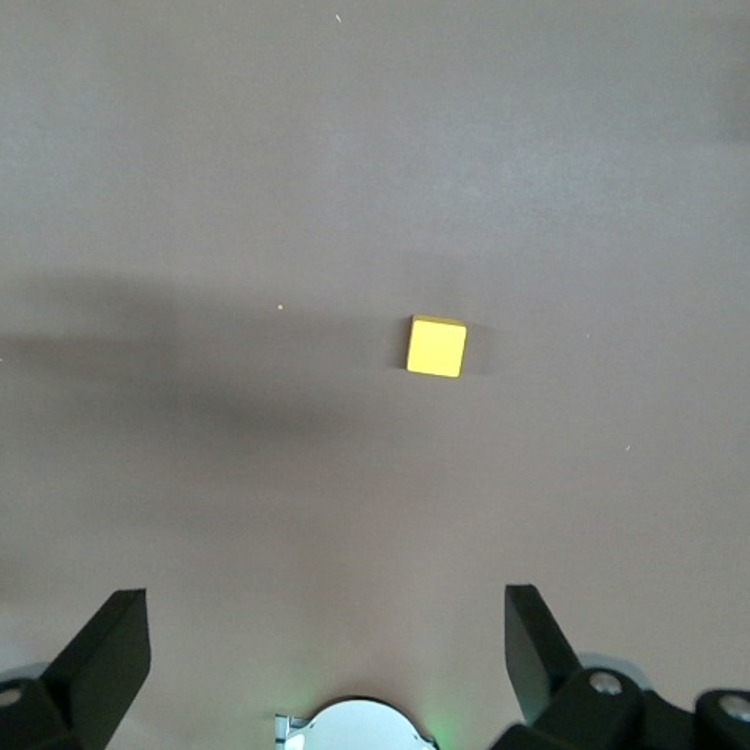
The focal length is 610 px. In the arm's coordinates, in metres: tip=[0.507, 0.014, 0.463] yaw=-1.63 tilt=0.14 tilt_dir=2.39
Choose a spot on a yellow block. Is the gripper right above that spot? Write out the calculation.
Yellow block: pixel (438, 339)
Where the gripper would land: (392, 336)
Gap right in the image: about 0.045 m
Gap up in the image: about 0.004 m
Image right, in the arm's axes = (cos(yaw), sin(yaw)) = (cos(-1.63), sin(-1.63)) = (-0.059, -0.998)
Image up, in the arm's axes = (-sin(yaw), cos(yaw)) = (0.998, -0.059)
Move = gap right * image right + gap up * image up = 0.045 * (-0.059, -0.998) + 0.004 * (0.998, -0.059) = (0.001, -0.045) m
Target = tip + move = (0.507, 0.014) + (0.001, -0.045) = (0.508, -0.031) m
Distance to move = sqrt(0.001^2 + (-0.045)^2) = 0.045 m
Lined up (within 0.02 m)? 0.045 >= 0.02, so no
